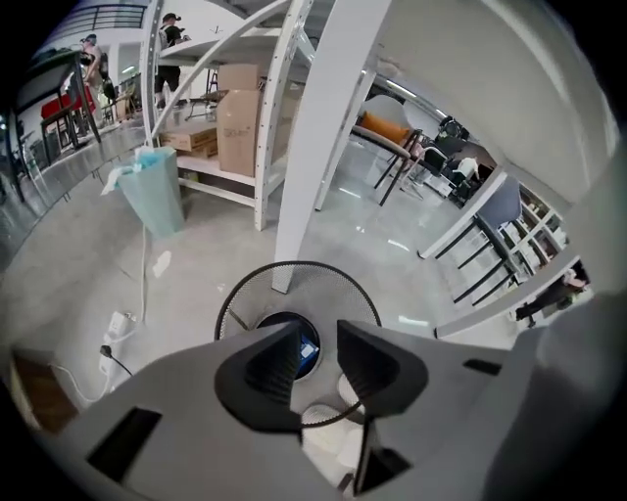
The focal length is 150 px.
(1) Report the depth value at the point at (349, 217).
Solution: 86.8 cm
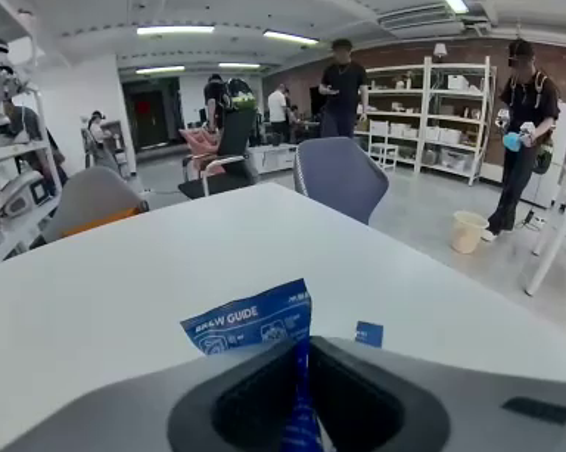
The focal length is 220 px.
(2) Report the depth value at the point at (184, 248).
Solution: 26.8 cm
